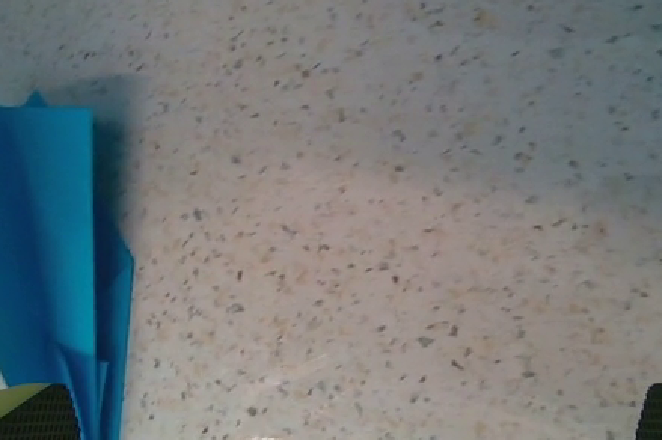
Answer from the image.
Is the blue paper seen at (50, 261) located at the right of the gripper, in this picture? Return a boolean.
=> False
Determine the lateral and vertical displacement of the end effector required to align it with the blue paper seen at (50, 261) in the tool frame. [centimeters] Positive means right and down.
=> (-11.6, 4.9)
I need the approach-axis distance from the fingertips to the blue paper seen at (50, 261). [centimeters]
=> 12.1
